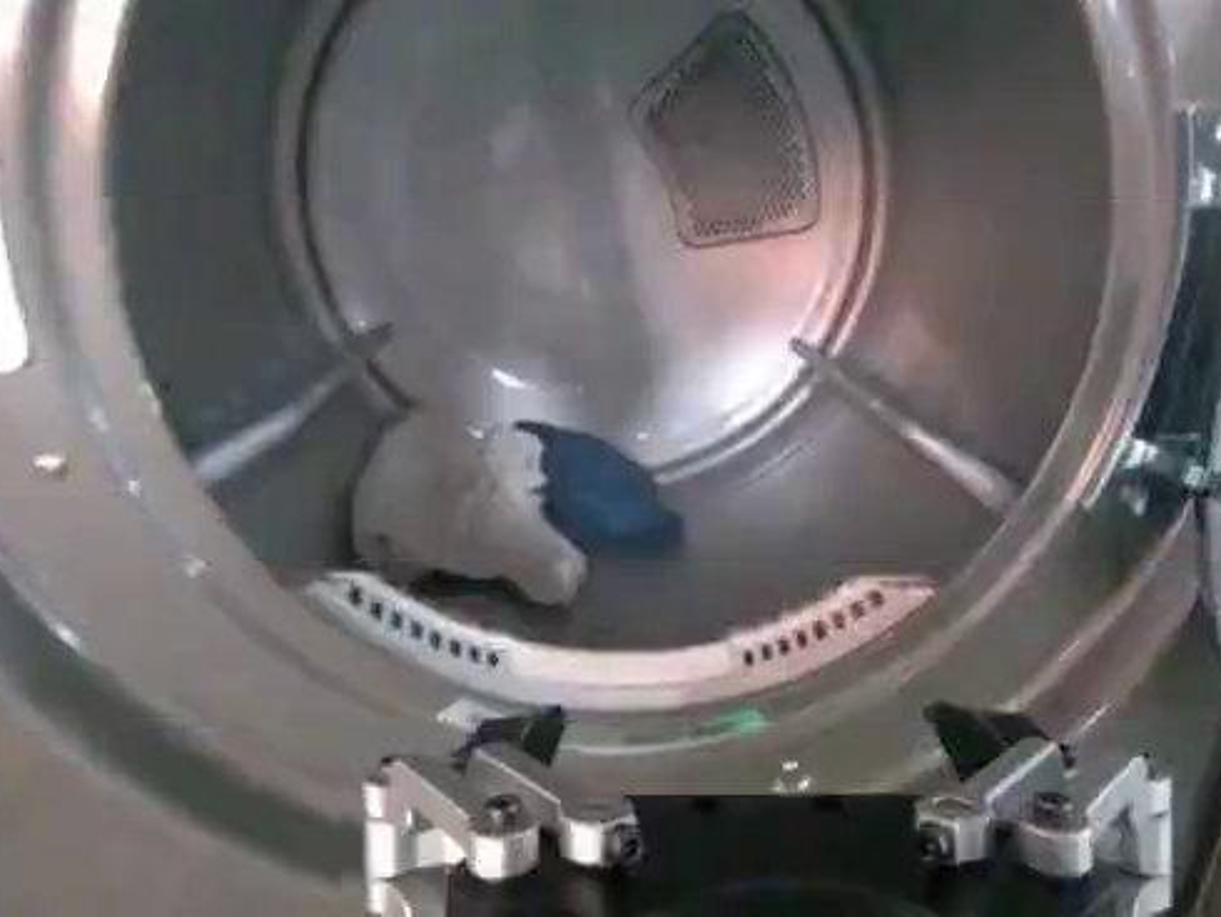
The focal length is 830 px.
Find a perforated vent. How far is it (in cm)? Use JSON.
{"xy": [718, 118], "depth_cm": 7.6}
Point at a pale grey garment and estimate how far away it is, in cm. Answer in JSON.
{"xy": [447, 507], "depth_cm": 6.4}
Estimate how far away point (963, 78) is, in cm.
6.3
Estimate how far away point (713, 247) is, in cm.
8.0
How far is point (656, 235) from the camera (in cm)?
7.9
